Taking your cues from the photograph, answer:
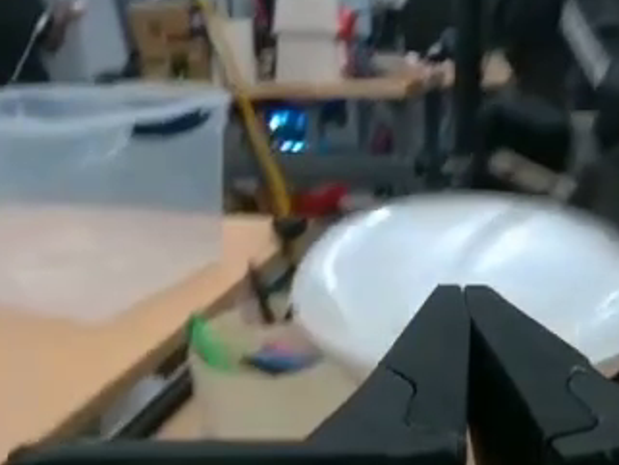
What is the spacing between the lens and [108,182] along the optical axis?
31.36 inches

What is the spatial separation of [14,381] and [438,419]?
29.98 inches

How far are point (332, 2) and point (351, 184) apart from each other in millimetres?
641

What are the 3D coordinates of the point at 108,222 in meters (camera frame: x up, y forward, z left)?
(0.013, 0.820, 0.242)

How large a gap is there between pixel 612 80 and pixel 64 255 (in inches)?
26.88

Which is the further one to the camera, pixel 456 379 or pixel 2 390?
pixel 2 390

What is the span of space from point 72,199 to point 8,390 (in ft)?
0.709

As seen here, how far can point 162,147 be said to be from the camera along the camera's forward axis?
83.4 cm

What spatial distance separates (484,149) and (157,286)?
689 mm

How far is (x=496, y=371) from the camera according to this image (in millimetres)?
76

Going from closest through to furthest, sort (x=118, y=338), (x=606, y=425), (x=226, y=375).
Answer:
(x=606, y=425) < (x=226, y=375) < (x=118, y=338)

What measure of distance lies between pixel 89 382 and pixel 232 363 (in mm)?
231

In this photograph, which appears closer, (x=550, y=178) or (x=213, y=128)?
(x=550, y=178)

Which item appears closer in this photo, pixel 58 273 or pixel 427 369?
pixel 427 369

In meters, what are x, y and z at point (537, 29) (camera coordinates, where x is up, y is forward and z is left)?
(0.180, 0.523, -0.202)

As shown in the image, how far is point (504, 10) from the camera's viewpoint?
0.557 metres

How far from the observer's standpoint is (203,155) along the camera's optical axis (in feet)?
2.957

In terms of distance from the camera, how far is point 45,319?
2.888 ft

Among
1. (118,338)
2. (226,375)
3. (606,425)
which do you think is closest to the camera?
(606,425)

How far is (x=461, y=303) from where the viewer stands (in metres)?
0.094

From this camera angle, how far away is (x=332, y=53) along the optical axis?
2.153 m

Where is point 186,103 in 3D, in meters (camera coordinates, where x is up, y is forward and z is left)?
(0.173, 0.861, 0.160)

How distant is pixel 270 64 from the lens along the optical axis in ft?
7.573
